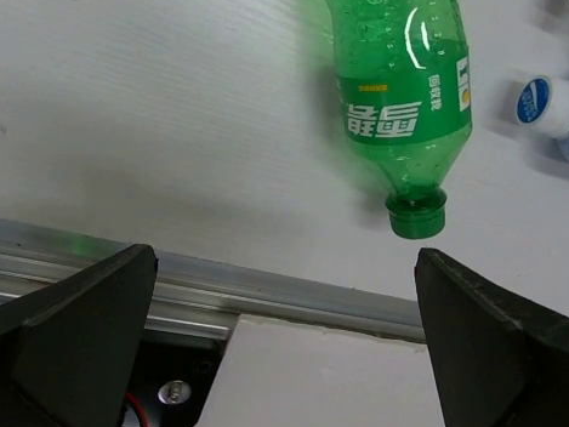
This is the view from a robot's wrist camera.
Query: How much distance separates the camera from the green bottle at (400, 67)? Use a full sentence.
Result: The green bottle at (400, 67) lies at roughly 19.2cm from the camera.
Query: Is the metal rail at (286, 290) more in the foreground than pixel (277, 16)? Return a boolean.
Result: False
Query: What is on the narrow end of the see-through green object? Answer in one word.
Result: Cap
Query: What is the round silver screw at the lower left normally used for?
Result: Fastening parts together
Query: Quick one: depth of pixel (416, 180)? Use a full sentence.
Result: In camera coordinates, pixel (416, 180) has a depth of 22.8cm.
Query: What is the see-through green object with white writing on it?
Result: It is a plastic drink bottle.
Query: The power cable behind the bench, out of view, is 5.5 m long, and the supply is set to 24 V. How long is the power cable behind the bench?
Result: The power cable is 5.5 m long.
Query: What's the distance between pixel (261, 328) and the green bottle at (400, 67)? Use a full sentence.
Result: The straight-line distance between pixel (261, 328) and the green bottle at (400, 67) is 18.1cm.
